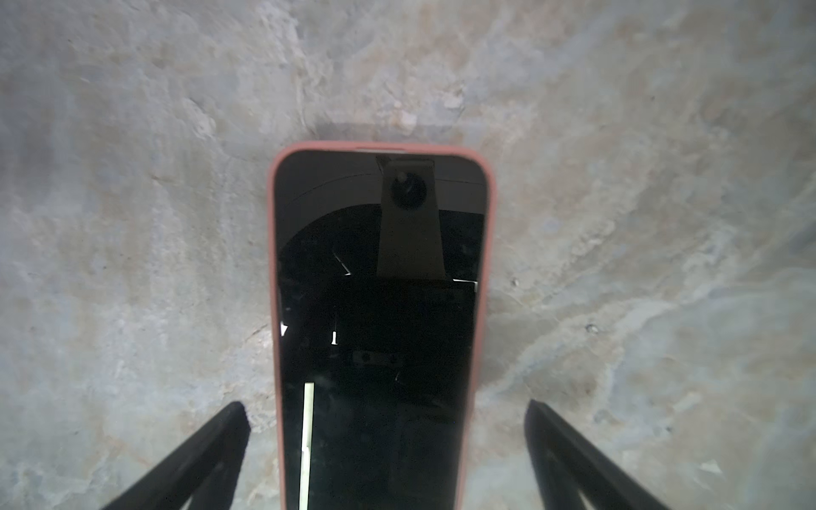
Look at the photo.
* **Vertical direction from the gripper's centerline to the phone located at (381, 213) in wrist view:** up
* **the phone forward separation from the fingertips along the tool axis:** 3cm
